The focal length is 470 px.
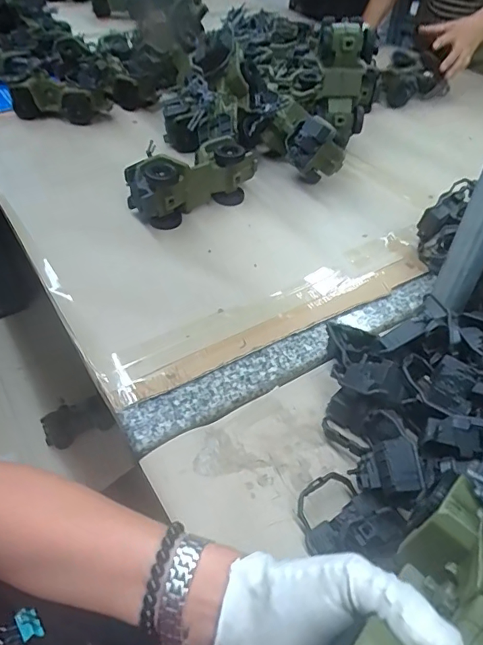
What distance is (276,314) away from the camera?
0.548 meters

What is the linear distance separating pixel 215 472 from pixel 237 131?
559 millimetres

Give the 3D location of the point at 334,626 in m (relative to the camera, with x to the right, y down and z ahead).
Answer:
(0.047, 0.155, 0.242)

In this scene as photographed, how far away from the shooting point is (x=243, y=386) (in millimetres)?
485

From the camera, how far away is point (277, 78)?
101.1 centimetres

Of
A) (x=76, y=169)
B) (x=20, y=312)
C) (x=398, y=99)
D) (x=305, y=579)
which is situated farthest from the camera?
(x=20, y=312)

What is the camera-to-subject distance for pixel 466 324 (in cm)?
48.1

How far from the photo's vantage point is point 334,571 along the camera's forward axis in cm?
24.5

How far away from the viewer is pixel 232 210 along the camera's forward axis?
706 mm

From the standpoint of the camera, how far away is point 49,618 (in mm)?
329

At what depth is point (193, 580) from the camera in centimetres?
27.8

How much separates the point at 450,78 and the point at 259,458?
100.8 centimetres

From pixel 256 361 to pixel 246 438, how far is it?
0.090m

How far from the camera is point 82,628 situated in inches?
13.51

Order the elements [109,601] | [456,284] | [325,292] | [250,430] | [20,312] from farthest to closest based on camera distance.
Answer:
[20,312] > [325,292] > [456,284] > [250,430] > [109,601]

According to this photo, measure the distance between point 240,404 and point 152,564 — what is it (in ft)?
0.683

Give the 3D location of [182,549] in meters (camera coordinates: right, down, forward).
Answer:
(-0.036, 0.138, 0.289)

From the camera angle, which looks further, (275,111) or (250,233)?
(275,111)

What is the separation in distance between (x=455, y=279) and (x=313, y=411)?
207mm

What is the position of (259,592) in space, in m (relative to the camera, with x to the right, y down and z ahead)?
(0.010, 0.149, 0.262)

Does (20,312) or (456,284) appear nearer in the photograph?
(456,284)

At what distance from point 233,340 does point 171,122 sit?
505mm

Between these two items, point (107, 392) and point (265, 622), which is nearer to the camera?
point (265, 622)
